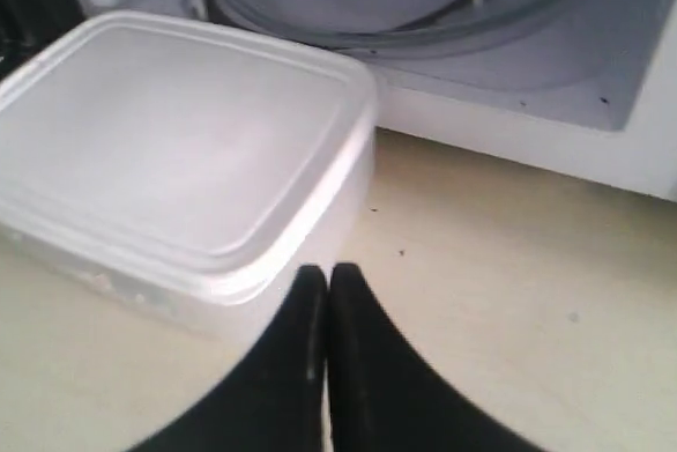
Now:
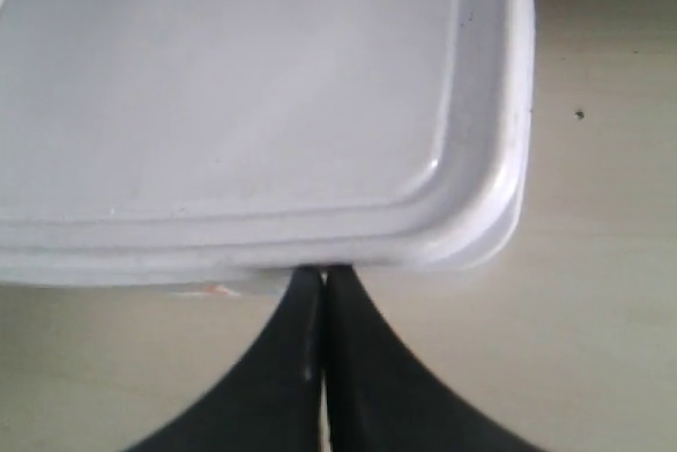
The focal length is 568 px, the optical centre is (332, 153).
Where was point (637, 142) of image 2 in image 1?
[494, 283]
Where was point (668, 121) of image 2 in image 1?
[516, 275]
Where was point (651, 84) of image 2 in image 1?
[513, 251]
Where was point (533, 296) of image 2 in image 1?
hidden
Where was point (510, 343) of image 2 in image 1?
hidden
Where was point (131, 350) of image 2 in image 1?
[129, 327]
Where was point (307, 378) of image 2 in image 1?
on the gripper
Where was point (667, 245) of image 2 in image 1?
[492, 348]
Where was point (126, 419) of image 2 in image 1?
[112, 370]
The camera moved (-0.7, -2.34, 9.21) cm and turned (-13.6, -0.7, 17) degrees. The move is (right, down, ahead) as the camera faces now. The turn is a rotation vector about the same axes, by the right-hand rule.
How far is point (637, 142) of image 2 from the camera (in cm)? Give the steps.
Match in image 1: (494, 283)
Lens distortion: small
Without the rotation = (494, 283) rotated by (13.6, 0.7, -17) degrees = (510, 95)
Shift in x = 510 - 637 = -127 px
Pixels from centre = 510 - 332 = 178 px
Depth = (focal length · move right - pixels from centre · move ahead) / shift = (568 · (-0.7) - 178 · 9.21) / (-127) = (-397.6 - 1639.38) / (-127) = -2036.98 / (-127) = 16.0 cm
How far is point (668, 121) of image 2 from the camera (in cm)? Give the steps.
Match in image 1: (516, 275)
Lens distortion: small
Without the rotation = (516, 275) rotated by (13.6, 0.7, -17) degrees = (529, 81)
Shift in x = 529 - 668 = -139 px
Pixels from centre = 529 - 332 = 197 px
Depth = (focal length · move right - pixels from centre · move ahead) / shift = (568 · (-0.7) - 197 · 9.21) / (-139) = (-397.6 - 1814.37) / (-139) = -2211.97 / (-139) = 15.9 cm
